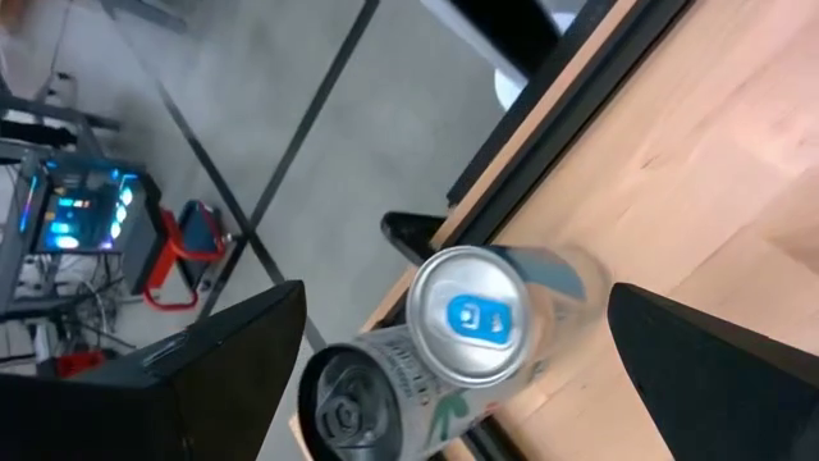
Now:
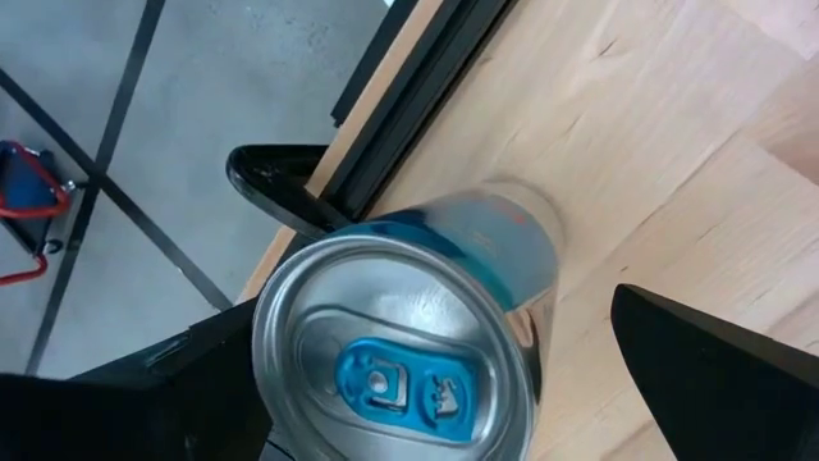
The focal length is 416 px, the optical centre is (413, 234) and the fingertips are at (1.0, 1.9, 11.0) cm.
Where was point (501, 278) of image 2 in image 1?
[527, 271]
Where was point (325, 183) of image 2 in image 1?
[444, 241]
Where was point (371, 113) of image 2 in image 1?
[481, 196]
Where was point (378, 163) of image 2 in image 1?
[480, 231]
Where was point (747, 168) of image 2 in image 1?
[753, 252]
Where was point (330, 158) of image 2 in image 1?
[448, 225]
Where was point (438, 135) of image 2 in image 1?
[524, 216]
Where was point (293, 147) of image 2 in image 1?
[422, 217]
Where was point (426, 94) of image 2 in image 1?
[517, 188]
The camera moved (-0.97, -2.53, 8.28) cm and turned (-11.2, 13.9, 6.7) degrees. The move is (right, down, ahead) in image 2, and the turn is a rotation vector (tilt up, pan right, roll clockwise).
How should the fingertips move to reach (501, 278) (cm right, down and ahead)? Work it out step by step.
Same point in image 1: (527, 271)
Lens distortion: small
Without the rotation = (527, 271) rotated by (11.2, -13.9, -6.7) degrees = (422, 182)
Parallax in y = 182 - 278 = -96 px
Pixels from centre = 182 - 234 = -52 px
Depth = (focal length * move down - pixels from centre * move ahead) / parallax = (416 * (-2.53) - (-52) * 8.28) / (-96) = (-1052.48 - (-430.56)) / (-96) = -621.92 / (-96) = 6.5 cm
Right of the camera = (x - centre x) * depth / focal length = (501 - 413) * 6.5 / 416 = 1.4 cm
Down from the camera = (y - centre y) * depth / focal length = (278 - 234) * 6.5 / 416 = 0.7 cm
Offset = (right, down, depth) - fingertips = (1.4, 0.7, 6.5) - (1.0, 1.9, 11.0) = (0.4, -1.2, -4.5) cm
Is that point where the fingertips would close? no
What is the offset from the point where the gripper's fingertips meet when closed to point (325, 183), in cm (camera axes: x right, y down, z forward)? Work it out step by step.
Same point in image 1: (444, 241)
Lens distortion: small
Without the rotation = (444, 241) rotated by (11.2, -13.9, -6.7) degrees = (338, 161)
Parallax in y = 161 - 183 = -22 px
Pixels from centre = 161 - 234 = -73 px
Depth = (focal length * move down - pixels from centre * move ahead) / parallax = (416 * (-2.53) - (-73) * 8.28) / (-22) = (-1052.48 - (-604.44)) / (-22) = -448.04 / (-22) = 20.4 cm
Right of the camera = (x - centre x) * depth / focal length = (325 - 413) * 20.4 / 416 = -4.3 cm
Down from the camera = (y - centre y) * depth / focal length = (183 - 234) * 20.4 / 416 = -2.5 cm
Offset = (right, down, depth) - fingertips = (-4.3, -2.5, 20.4) - (1.0, 1.9, 11.0) = (-5.3, -4.4, 9.4) cm
Is that point where the fingertips would close? no
